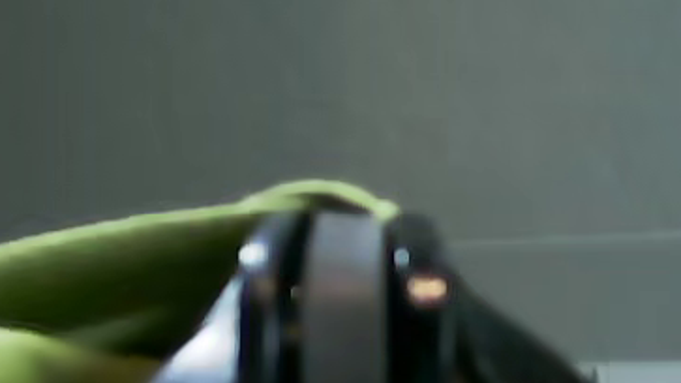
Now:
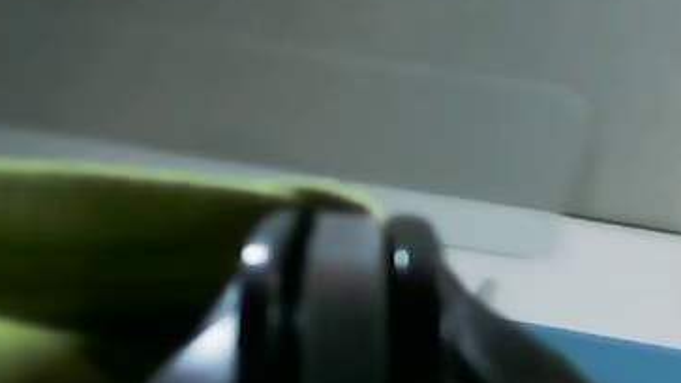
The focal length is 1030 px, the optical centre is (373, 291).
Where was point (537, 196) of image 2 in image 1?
out of view
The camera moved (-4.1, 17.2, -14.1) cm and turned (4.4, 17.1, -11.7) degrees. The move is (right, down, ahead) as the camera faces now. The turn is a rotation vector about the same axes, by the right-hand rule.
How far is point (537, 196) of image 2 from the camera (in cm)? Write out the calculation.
Same point in image 1: out of view, so can't triangulate
Estimated depth ≈ 73.8 cm
